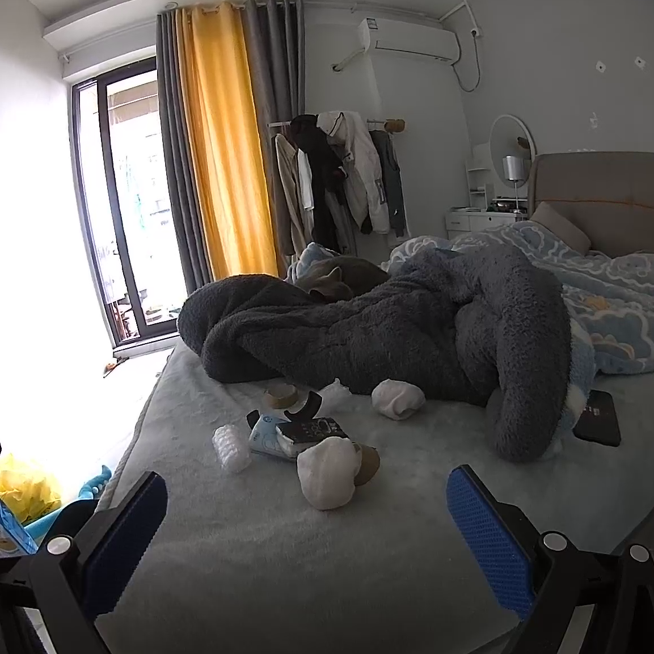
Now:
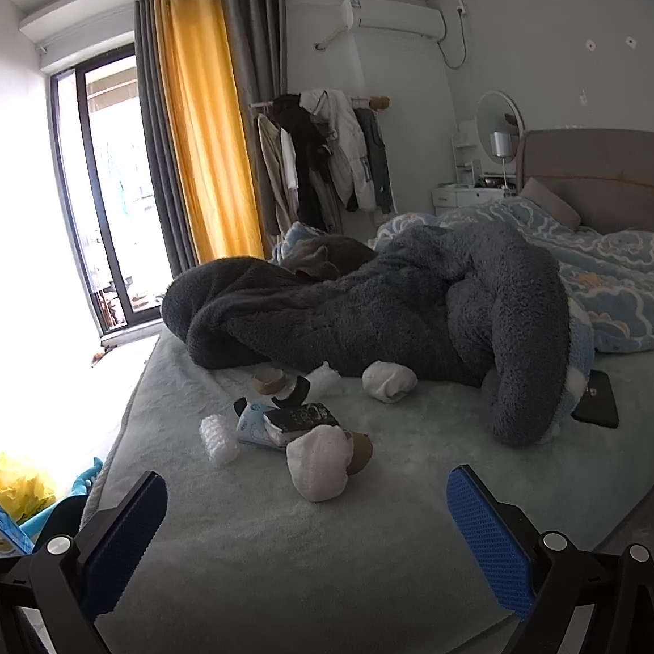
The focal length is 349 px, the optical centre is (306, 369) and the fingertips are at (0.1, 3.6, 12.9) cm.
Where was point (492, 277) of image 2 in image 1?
[498, 299]
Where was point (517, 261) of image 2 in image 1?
[521, 283]
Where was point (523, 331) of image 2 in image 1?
[526, 350]
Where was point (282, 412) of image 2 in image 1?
[294, 425]
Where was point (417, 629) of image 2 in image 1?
[418, 635]
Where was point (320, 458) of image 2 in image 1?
[330, 468]
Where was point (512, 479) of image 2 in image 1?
[514, 493]
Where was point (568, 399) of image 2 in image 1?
[568, 416]
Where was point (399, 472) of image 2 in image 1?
[405, 485]
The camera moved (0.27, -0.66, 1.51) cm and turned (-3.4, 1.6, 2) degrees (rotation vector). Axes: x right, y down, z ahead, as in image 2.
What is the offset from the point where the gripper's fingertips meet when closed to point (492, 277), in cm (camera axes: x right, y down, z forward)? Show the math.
In image 1: (498, 299)
Lens distortion: too large to triangulate
Depth by eye ≈ 29.0 cm
Right of the camera ≈ 17.7 cm
Down from the camera ≈ -8.8 cm
From the fingertips = (right, down, depth) - fingertips = (17.7, -8.8, 29.0) - (0.1, 3.6, 12.9) = (17.6, -12.4, 16.1) cm
If I closed now, would that point be between the fingertips? no
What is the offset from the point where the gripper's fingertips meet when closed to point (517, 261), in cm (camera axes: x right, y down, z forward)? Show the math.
In image 1: (521, 283)
Lens distortion: too large to triangulate
Depth by eye ≈ 25.6 cm
Right of the camera ≈ 18.5 cm
Down from the camera ≈ -9.6 cm
From the fingertips = (right, down, depth) - fingertips = (18.5, -9.6, 25.6) - (0.1, 3.6, 12.9) = (18.4, -13.2, 12.7) cm
If I closed now, would that point be between the fingertips? no
